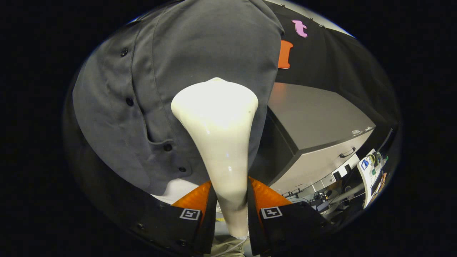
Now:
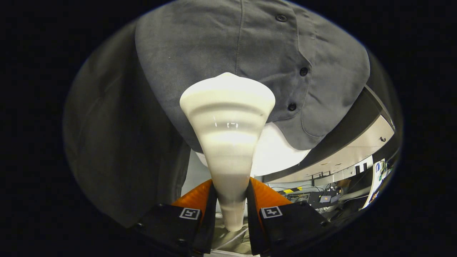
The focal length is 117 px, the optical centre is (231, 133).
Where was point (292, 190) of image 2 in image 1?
hidden
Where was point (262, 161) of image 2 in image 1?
hidden
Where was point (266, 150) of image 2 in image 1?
hidden
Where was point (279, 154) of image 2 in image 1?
hidden
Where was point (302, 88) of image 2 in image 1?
[176, 157]
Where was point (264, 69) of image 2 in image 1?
[143, 153]
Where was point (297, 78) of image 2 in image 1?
[166, 153]
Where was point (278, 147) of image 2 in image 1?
hidden
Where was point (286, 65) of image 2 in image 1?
[151, 148]
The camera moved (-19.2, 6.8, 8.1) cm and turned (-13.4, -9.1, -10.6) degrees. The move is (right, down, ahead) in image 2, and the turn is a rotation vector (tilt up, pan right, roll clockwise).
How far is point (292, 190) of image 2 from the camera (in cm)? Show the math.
Match in image 1: hidden, so can't triangulate
Estimated depth ~ 111.2 cm
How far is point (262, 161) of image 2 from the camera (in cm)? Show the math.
Match in image 1: hidden, so can't triangulate
Estimated depth ~ 33.3 cm
